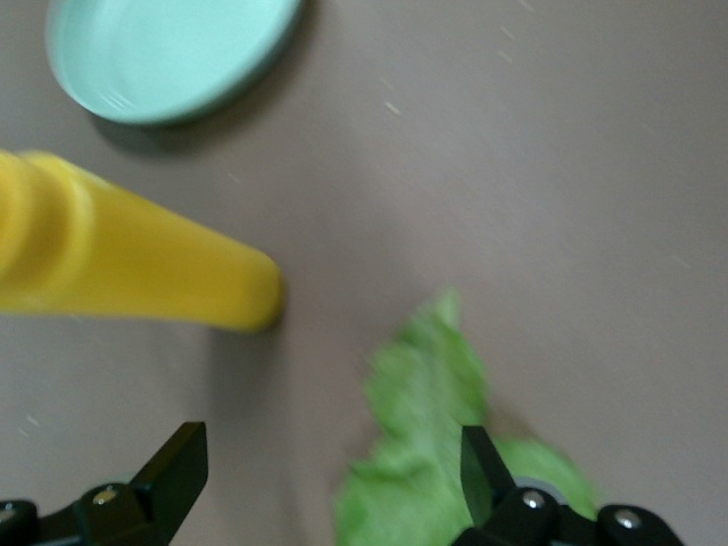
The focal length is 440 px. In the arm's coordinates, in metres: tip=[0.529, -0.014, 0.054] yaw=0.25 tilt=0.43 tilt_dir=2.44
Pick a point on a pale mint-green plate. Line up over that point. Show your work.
Pale mint-green plate: pixel (140, 61)
Spot straight below the gripper: (374, 420)
Gap right in the image ≈ -0.172 m
Gap up in the image ≈ 0.247 m
Image right, in the arm's axes = (cos(yaw), sin(yaw)) = (cos(0.25), sin(0.25)) = (0.969, 0.247)
Image up, in the arm's axes = (-sin(yaw), cos(yaw)) = (-0.247, 0.969)
Move = gap right · image right + gap up · image up = -0.172 · (0.969, 0.247) + 0.247 · (-0.247, 0.969) = (-0.228, 0.197) m
New position = tip + move = (0.529, -0.014) + (-0.228, 0.197) = (0.301, 0.183) m
Distance to move = √((-0.228)² + 0.197²) = 0.301 m
Lined up to begin with (within 0.02 m)? 0.301 ≥ 0.02, so no
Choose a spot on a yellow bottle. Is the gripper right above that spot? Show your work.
Yellow bottle: pixel (89, 249)
Spot straight below the gripper: (374, 420)
Gap right in the image ≈ -0.049 m
Gap up in the image ≈ 0.056 m
Image right, in the arm's axes = (cos(yaw), sin(yaw)) = (cos(0.25), sin(0.25)) = (0.969, 0.247)
Image up, in the arm's axes = (-sin(yaw), cos(yaw)) = (-0.247, 0.969)
Move = gap right · image right + gap up · image up = -0.049 · (0.969, 0.247) + 0.056 · (-0.247, 0.969) = (-0.061, 0.042) m
New position = tip + move = (0.529, -0.014) + (-0.061, 0.042) = (0.468, 0.028) m
Distance to move = √((-0.061)² + 0.042²) = 0.074 m
Lined up (within 0.02 m)? 0.074 ≥ 0.02, so no
